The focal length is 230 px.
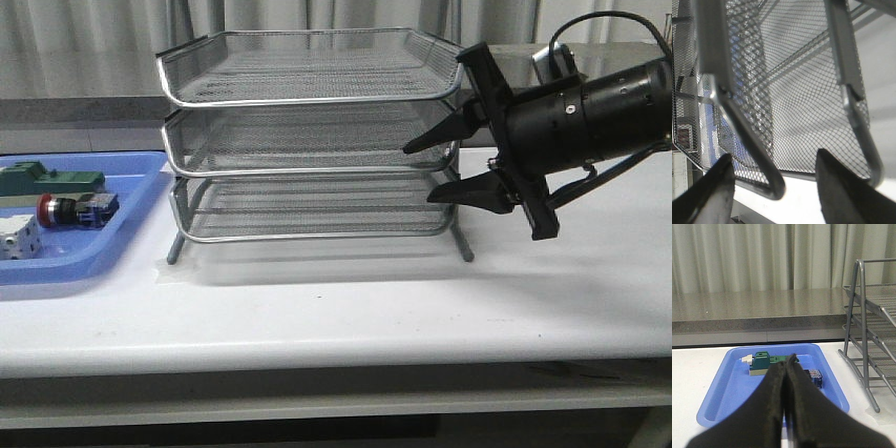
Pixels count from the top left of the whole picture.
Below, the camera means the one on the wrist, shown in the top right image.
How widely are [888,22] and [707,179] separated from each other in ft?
0.53

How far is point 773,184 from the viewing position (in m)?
0.09

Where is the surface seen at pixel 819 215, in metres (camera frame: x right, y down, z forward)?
(0.038, 0.111, 0.255)

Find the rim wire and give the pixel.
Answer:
[746, 133]

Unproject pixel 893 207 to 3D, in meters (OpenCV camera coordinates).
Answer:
(0.031, 0.027, 0.068)

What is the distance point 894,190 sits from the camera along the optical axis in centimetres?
17.6

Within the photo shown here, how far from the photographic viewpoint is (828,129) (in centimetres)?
23.2

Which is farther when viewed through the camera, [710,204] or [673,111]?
[673,111]

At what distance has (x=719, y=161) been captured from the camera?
102 mm

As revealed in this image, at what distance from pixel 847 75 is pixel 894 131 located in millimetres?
95

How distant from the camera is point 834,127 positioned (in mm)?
224

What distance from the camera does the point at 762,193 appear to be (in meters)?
0.12

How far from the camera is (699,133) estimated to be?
30.0cm

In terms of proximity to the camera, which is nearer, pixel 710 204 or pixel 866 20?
pixel 710 204

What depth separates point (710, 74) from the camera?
2.71 inches

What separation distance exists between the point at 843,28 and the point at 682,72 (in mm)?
262

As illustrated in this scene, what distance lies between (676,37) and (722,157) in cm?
27.0

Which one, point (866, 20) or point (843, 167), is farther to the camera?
point (866, 20)
